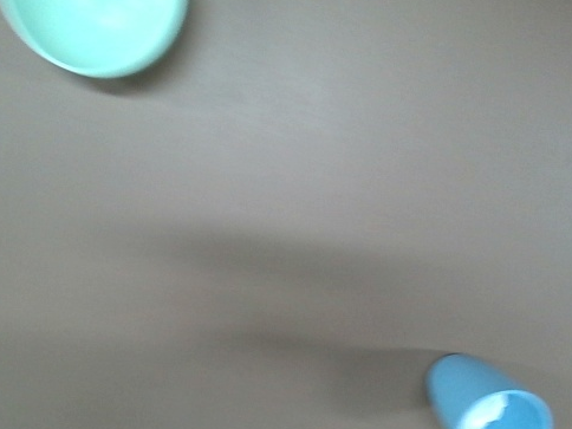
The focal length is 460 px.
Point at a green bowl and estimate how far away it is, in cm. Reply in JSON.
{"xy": [96, 27], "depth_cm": 38.2}
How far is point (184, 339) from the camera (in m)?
0.465
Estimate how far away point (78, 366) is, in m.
0.471
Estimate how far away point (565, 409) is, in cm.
49.4
